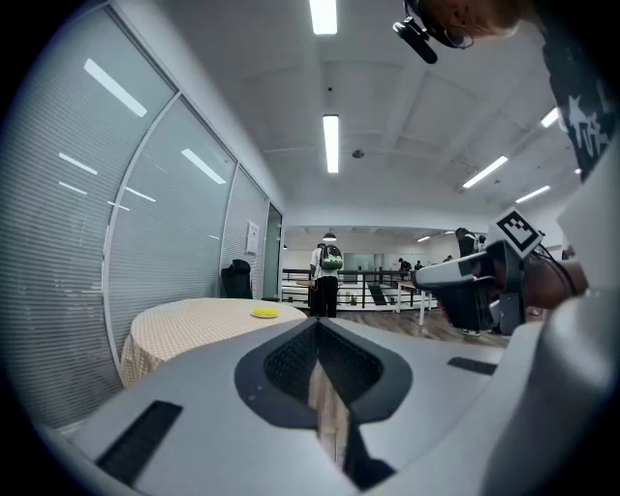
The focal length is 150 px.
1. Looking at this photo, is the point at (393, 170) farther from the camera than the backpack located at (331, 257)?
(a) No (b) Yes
(b) Yes
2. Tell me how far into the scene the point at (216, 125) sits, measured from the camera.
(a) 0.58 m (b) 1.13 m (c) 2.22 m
(b) 1.13 m
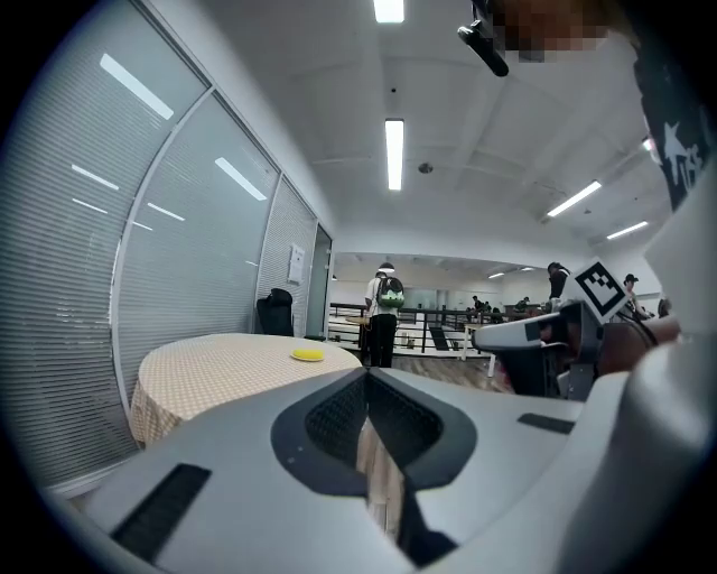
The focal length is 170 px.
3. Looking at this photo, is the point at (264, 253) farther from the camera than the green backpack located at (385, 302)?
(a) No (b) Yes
(a) No
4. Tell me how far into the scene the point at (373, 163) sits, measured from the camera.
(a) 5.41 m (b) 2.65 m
(b) 2.65 m
